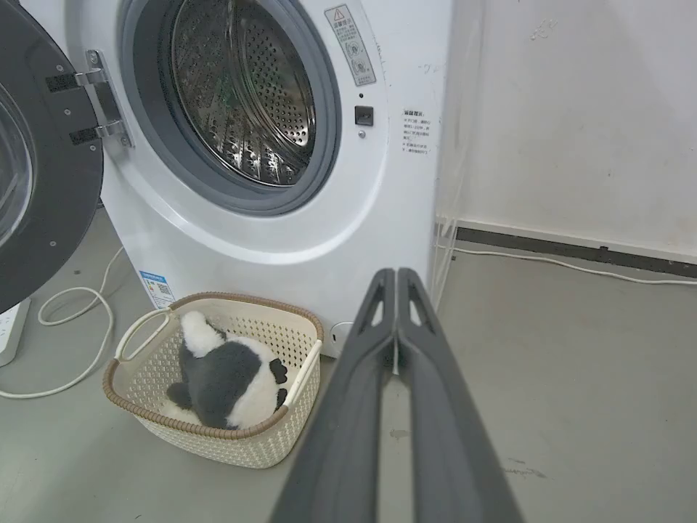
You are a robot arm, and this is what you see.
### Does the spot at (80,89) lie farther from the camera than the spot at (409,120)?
Yes.

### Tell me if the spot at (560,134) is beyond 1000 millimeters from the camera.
No.

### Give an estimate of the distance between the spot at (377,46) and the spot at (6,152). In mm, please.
492

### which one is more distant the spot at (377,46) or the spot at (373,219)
spot at (373,219)

